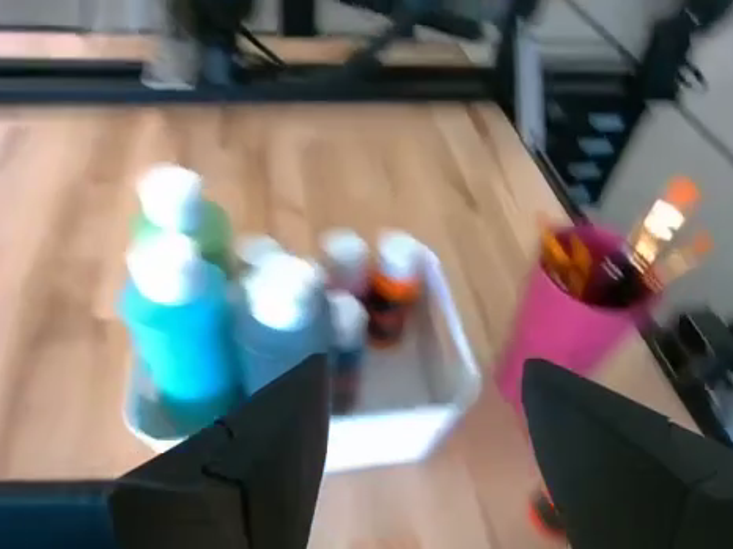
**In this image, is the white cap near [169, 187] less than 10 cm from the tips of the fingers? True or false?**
False.

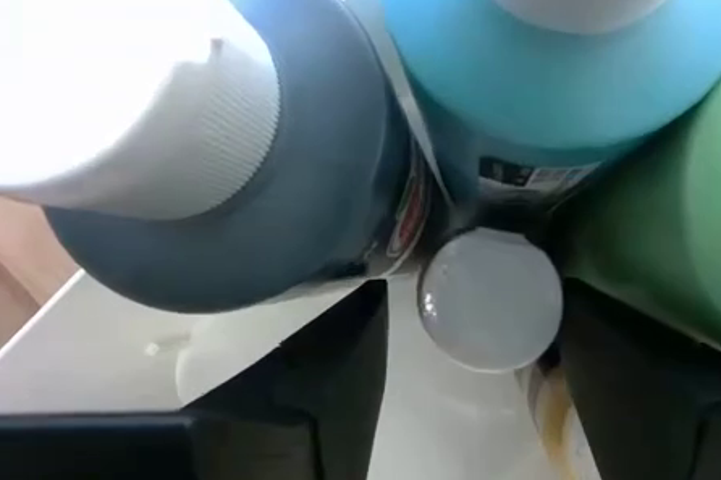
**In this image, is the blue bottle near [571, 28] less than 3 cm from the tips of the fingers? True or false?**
False.

